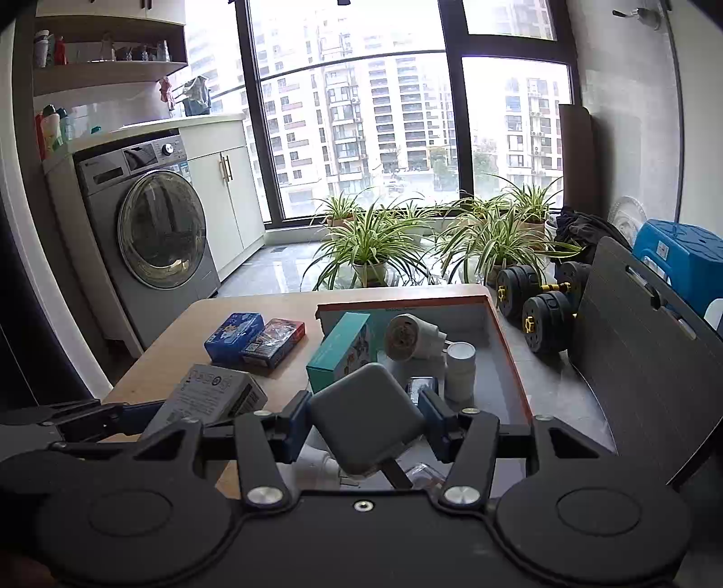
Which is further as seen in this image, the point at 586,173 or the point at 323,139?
the point at 323,139

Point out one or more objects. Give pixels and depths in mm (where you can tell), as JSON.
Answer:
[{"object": "grey board", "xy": [642, 344], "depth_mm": 523}, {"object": "round white plug", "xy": [409, 337], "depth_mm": 375}, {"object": "blue stool", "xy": [678, 249]}, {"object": "teal box", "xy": [339, 351], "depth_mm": 319}, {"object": "blue tin", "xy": [234, 337], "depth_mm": 443}, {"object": "dark card box", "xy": [274, 346], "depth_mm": 435}]

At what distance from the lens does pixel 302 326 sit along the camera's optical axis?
0.478 meters

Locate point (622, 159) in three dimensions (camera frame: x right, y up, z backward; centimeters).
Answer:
(114.3, 70.1, -104.0)

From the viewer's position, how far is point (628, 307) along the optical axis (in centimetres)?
58.1

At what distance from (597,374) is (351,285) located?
1.007 m

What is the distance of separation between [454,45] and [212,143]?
1.381 meters

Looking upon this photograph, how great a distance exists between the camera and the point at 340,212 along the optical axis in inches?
66.49

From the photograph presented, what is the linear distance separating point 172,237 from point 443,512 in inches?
56.67

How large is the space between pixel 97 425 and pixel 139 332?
1162 millimetres

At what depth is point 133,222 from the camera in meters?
0.986

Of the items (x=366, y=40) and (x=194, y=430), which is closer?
(x=194, y=430)

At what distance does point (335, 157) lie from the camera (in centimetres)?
182.9

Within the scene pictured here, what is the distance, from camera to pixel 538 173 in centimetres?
160.6

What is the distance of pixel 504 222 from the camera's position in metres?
1.146

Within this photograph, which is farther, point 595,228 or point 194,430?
point 595,228

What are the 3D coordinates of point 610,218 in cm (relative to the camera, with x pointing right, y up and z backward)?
(117.2, 47.3, -123.5)

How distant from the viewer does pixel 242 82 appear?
161.7 cm
